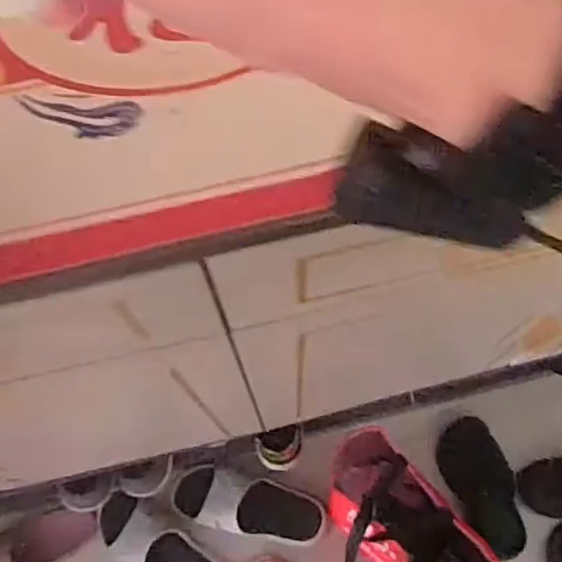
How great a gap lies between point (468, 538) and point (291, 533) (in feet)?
1.124

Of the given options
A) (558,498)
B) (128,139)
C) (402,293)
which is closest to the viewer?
(128,139)

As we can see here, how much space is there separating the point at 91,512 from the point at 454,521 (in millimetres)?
641

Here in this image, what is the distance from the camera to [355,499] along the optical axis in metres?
1.116

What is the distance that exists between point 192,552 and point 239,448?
198mm

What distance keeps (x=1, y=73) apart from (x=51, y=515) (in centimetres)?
105.7

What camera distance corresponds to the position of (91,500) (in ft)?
3.901

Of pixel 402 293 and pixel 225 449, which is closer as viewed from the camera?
pixel 402 293

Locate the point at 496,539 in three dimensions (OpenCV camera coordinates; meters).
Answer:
(0.388, 0.465, 1.219)

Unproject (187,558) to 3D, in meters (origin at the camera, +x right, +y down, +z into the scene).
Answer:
(-0.164, 0.492, 1.223)

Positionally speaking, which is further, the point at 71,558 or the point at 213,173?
the point at 71,558

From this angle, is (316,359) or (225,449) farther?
(225,449)

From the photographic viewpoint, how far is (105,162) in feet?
1.124

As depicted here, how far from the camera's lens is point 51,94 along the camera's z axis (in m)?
0.348

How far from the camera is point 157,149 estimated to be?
0.346 m

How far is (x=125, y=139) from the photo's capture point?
0.344 m

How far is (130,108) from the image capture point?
346mm

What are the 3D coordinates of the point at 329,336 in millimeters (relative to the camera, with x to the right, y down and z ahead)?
(76, 87, 1075)

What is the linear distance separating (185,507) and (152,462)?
10.7 cm

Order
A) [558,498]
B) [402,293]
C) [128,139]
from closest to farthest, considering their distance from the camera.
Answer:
[128,139] < [402,293] < [558,498]

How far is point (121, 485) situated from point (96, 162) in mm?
952

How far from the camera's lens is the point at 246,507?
1234 mm

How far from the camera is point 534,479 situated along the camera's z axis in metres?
1.203
